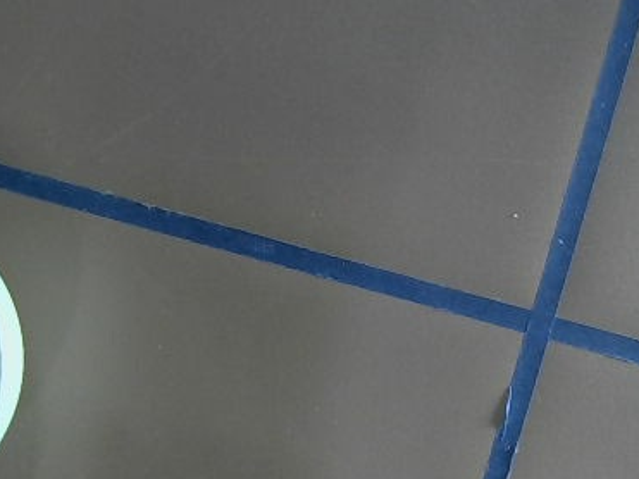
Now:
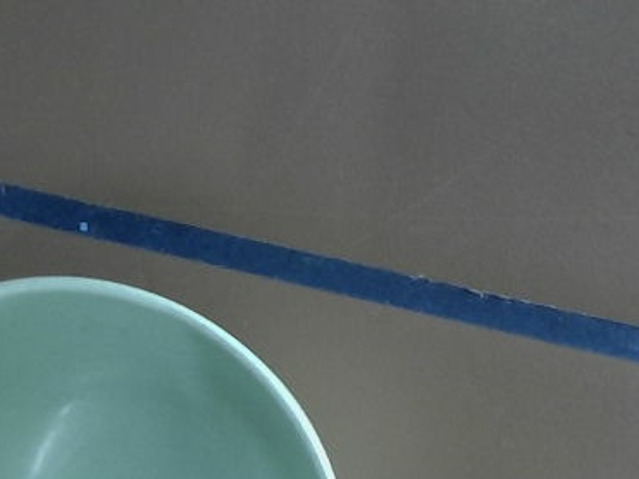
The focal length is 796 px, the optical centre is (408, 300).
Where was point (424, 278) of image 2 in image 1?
[111, 194]
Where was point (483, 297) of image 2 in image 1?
[151, 209]
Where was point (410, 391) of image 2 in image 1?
[98, 273]
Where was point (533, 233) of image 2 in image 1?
[187, 166]
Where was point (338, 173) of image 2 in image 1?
[52, 116]
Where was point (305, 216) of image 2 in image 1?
[28, 146]
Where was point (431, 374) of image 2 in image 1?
[113, 262]
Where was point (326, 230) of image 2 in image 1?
[42, 156]
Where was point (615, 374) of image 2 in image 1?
[241, 267]
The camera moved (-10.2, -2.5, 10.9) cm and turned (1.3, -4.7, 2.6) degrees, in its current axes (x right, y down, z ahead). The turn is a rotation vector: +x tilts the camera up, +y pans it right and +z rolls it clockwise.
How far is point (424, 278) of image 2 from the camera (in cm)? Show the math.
Match in image 1: (111, 194)
Lens distortion: small
Corrected for the turn = (111, 194) rotated by (-1.3, 4.7, -2.6) degrees = (180, 227)
Shift in x = 180 - 424 = -244 px
Pixels from centre = 180 - 408 = -228 px
Depth = (focal length * move right - pixels from centre * move ahead) / shift = (796 * (-10.2) - (-228) * 10.9) / (-244) = (-8119.2 - (-2485.2)) / (-244) = -5634 / (-244) = 23.1 cm
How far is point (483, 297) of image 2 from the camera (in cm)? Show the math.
Match in image 1: (151, 209)
Lens distortion: small
Corrected for the turn = (151, 209) rotated by (-1.3, 4.7, -2.6) degrees = (219, 239)
Shift in x = 219 - 483 = -264 px
Pixels from centre = 219 - 408 = -189 px
Depth = (focal length * move right - pixels from centre * move ahead) / shift = (796 * (-10.2) - (-189) * 10.9) / (-264) = (-8119.2 - (-2060.1)) / (-264) = -6059.1 / (-264) = 23.0 cm
